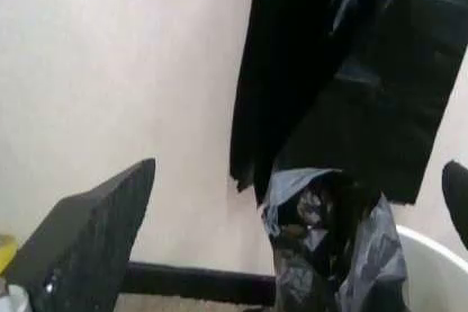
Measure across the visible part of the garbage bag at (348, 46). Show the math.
True size ≈ 29.9 cm
Endpoints: (247, 30), (459, 65)
Apparent size = √((459 - 247)² + (65 - 30)²) = 215 px
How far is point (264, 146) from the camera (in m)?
0.50
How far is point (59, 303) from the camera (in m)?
0.07
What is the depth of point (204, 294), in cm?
65.9
